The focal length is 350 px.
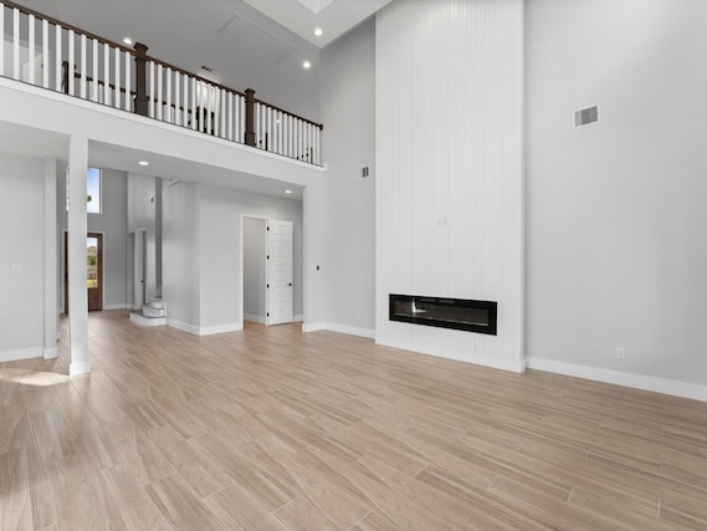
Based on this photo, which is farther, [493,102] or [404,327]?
[404,327]

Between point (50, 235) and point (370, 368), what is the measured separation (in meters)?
4.65

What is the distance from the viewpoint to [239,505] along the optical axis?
1.83 meters

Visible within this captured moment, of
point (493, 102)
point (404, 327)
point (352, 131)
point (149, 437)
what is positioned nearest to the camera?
point (149, 437)

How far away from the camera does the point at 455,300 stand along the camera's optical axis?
181 inches

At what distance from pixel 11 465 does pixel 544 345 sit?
15.4 ft

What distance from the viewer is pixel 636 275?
3.44m

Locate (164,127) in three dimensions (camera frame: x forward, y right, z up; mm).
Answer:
(4671, -2443, 1789)

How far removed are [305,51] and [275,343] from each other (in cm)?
617

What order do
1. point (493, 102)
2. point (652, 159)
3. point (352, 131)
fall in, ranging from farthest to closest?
point (352, 131) > point (493, 102) > point (652, 159)

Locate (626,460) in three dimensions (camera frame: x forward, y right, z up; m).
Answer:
(2.17, 1.73, -1.23)

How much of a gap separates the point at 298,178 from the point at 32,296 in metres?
4.16

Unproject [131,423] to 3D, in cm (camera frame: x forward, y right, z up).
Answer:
(281, -173, -123)

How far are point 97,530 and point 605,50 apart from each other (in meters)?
5.53

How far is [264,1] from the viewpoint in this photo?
5.20 m

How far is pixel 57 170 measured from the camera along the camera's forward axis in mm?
5536

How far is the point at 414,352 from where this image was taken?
5015 millimetres

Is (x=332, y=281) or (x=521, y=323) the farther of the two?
(x=332, y=281)

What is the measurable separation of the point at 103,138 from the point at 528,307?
537 centimetres

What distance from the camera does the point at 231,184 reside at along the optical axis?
6.46 meters

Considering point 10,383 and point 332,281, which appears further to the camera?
point 332,281

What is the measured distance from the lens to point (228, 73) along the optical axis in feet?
28.0

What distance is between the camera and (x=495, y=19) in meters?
4.23
